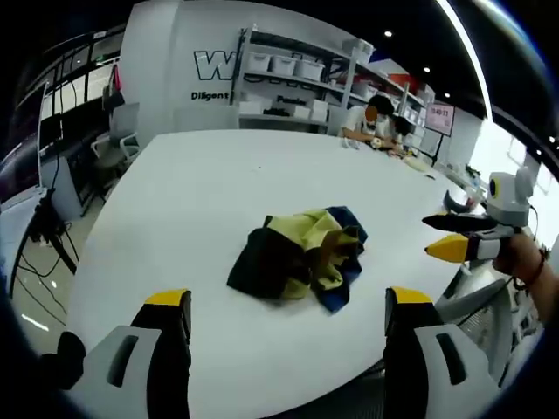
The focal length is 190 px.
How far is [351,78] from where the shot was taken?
205.4 centimetres

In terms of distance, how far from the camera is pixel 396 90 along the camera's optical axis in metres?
2.628

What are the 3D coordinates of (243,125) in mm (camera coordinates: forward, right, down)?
(2391, -572, -1191)

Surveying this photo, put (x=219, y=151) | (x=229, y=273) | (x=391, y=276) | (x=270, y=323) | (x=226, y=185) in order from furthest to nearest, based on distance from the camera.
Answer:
(x=219, y=151) → (x=226, y=185) → (x=391, y=276) → (x=229, y=273) → (x=270, y=323)

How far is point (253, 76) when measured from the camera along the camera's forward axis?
7.156 ft

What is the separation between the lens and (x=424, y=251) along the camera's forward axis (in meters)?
0.369

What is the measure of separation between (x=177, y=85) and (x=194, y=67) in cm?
34.0

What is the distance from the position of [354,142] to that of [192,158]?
0.995m

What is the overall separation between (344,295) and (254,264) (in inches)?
5.77

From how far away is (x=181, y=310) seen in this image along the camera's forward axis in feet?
0.234

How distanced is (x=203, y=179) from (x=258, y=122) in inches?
90.45

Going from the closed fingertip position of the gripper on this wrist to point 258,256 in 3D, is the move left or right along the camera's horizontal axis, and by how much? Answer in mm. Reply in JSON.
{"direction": "left", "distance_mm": 30}

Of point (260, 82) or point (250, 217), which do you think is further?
point (260, 82)

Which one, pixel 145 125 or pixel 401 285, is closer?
pixel 401 285

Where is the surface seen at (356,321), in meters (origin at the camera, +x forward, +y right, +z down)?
(0.223, 0.109, 0.167)

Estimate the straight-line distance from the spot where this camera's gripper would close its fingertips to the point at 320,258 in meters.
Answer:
0.111

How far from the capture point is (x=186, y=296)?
0.283ft

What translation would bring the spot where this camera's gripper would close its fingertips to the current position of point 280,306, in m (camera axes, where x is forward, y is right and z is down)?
(0.111, -0.001, 0.087)

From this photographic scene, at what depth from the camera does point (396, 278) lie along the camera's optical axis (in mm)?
298

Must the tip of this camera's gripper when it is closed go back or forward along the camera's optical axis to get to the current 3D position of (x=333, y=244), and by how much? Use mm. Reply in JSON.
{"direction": "forward", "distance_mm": 112}

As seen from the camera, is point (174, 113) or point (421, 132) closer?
point (174, 113)

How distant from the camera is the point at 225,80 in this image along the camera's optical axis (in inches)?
81.28

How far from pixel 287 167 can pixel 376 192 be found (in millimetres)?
329

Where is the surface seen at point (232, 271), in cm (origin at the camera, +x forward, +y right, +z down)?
(25.4, -7.5, 9.1)

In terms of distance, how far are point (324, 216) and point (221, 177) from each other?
357 millimetres

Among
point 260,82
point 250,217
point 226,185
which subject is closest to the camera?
point 250,217

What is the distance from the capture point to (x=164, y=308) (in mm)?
69
